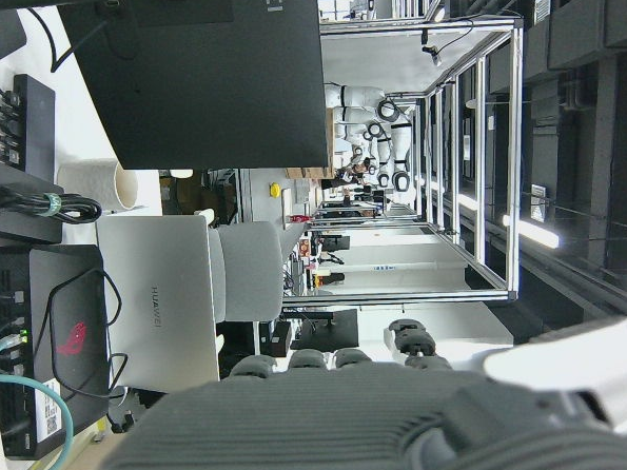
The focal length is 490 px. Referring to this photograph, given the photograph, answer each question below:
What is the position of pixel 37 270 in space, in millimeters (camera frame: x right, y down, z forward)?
(-355, 46, 633)

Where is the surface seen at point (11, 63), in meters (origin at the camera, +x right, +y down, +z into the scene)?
(-0.395, -0.224, 0.645)

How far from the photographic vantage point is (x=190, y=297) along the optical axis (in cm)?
80.3

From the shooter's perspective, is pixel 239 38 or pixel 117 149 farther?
pixel 117 149

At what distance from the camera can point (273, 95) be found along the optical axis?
66.9 centimetres

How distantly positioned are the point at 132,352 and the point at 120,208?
0.847 feet

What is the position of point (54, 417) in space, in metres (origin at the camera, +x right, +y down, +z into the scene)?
(-0.331, 0.234, 0.623)

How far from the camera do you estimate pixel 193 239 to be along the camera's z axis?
771 mm

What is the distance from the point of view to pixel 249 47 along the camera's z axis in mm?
625

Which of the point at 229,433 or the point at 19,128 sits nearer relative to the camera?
the point at 229,433

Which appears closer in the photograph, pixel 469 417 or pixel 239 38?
pixel 469 417

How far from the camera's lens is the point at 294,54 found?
0.630 meters

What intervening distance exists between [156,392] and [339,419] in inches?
34.81

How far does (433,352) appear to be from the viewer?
0.610 ft

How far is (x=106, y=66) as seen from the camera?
0.657m

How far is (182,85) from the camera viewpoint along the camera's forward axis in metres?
0.664

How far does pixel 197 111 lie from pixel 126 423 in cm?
54.6

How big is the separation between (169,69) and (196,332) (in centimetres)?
41.5

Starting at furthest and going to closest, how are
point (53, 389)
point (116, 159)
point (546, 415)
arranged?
point (116, 159), point (53, 389), point (546, 415)

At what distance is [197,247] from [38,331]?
24.7 centimetres

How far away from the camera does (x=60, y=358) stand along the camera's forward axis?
26.55 inches

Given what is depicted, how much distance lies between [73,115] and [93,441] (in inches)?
19.98

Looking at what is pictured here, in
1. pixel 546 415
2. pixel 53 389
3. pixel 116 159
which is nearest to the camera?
pixel 546 415
